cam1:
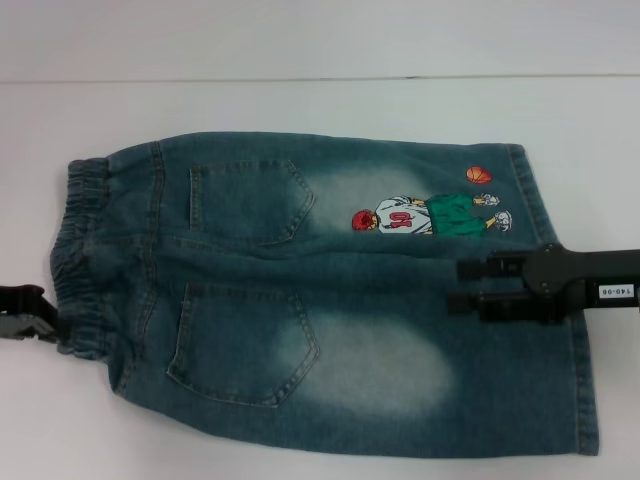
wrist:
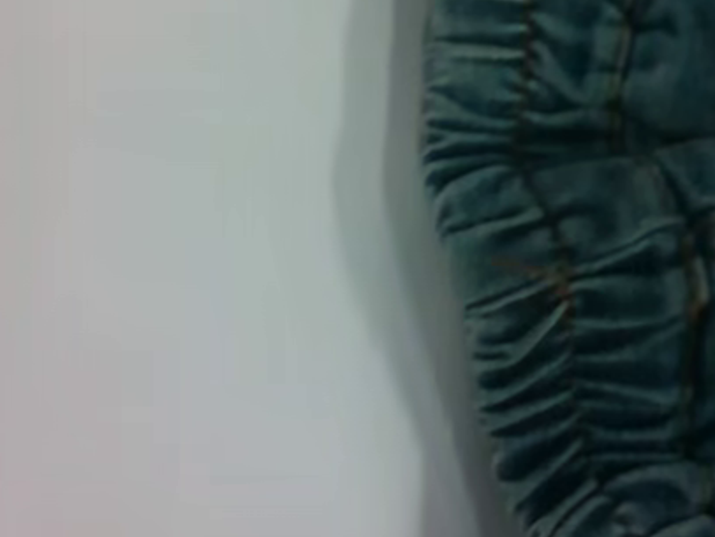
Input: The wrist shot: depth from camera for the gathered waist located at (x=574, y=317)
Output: about 20.3 centimeters
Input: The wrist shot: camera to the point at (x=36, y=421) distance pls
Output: about 16.7 centimeters
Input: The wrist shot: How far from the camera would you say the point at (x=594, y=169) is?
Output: about 20.9 centimeters
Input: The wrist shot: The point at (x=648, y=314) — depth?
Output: about 20.6 centimeters
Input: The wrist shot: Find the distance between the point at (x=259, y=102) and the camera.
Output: about 18.8 centimeters
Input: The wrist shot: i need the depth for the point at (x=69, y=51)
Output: about 17.5 centimeters
